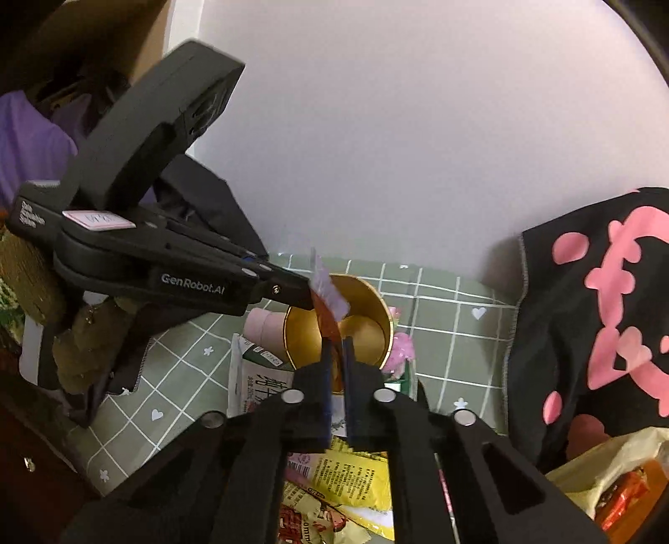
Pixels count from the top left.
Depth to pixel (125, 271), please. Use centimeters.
About 6.2 centimeters.

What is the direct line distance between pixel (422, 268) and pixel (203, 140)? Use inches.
About 14.6 inches.

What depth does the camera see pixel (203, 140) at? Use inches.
About 12.5 inches.

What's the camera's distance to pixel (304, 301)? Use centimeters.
About 15.3 centimeters.

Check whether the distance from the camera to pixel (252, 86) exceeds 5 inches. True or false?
True.

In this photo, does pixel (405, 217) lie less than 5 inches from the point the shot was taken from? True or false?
False.

